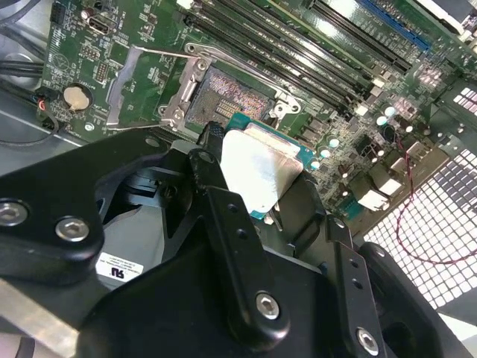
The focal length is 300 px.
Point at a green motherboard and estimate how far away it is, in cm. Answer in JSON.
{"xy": [345, 76], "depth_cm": 22.4}
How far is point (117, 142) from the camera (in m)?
0.094
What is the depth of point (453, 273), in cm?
19.1
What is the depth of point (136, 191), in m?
0.101
